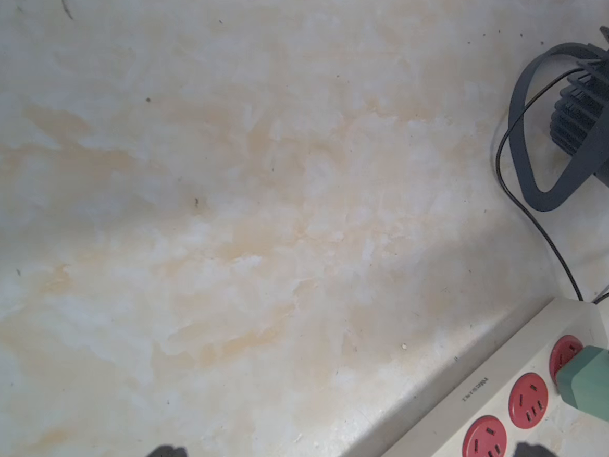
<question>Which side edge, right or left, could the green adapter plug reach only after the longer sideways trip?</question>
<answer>left</answer>
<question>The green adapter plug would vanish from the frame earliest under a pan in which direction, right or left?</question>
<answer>left</answer>
